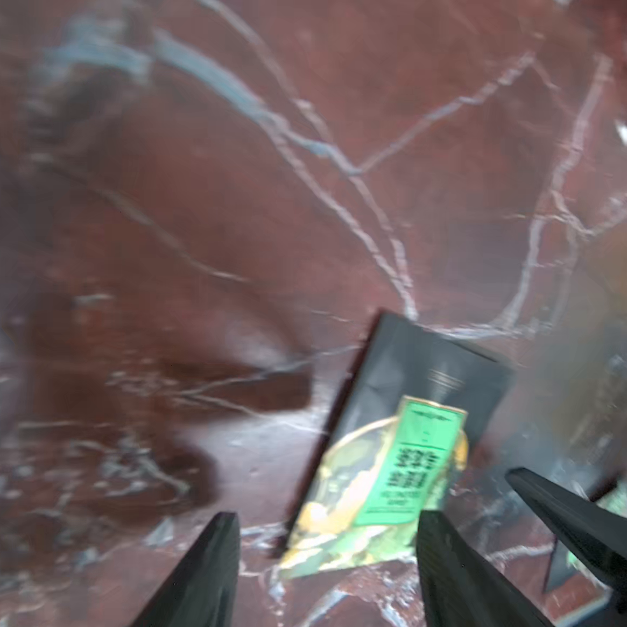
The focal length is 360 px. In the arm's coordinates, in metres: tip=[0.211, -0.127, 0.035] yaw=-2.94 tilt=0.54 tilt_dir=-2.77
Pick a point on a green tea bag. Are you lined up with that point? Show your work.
Green tea bag: at (397, 463)
Going straight down, the gripper lands at: (290, 467)
Offset right in the picture ~ 0.040 m
Offset up in the picture ~ -0.012 m
Picture right, in the arm's axes = (cos(yaw), sin(yaw)) = (cos(-2.94), sin(-2.94)) = (-0.980, -0.200)
Picture up, in the arm's axes = (-sin(yaw), cos(yaw)) = (0.200, -0.980)
Move = offset right * picture right + offset up * picture up = 0.040 * (-0.980, -0.200) + (-0.012) * (0.200, -0.980) = (-0.042, 0.004) m
New position = tip + move = (0.211, -0.127) + (-0.042, 0.004) = (0.169, -0.123) m
Distance to move = sqrt((-0.042)**2 + 0.004**2) = 0.042 m
Lined up (within 0.02 m)? 0.042 >= 0.02, so no
